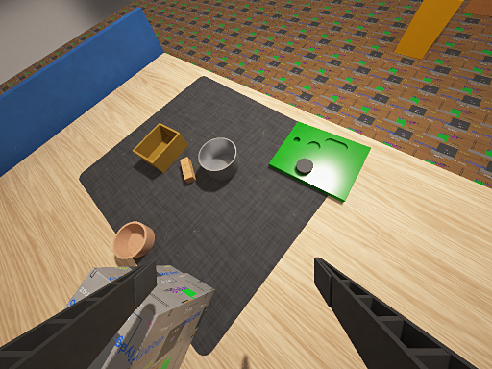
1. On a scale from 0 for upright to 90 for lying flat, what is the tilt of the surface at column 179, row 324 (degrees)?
0
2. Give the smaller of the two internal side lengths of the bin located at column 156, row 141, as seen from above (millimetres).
59
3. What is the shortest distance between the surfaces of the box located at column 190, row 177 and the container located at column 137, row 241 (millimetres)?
107
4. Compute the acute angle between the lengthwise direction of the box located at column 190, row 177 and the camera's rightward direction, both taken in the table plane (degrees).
70
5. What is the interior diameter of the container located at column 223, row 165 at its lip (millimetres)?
70
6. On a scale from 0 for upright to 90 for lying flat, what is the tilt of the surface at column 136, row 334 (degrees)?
90
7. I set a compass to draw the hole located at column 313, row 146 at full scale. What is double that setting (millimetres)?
25
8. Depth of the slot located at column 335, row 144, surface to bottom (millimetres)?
4
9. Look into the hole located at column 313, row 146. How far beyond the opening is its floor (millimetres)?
5
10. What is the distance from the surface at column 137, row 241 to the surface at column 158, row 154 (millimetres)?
194
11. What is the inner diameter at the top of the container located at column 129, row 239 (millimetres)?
56
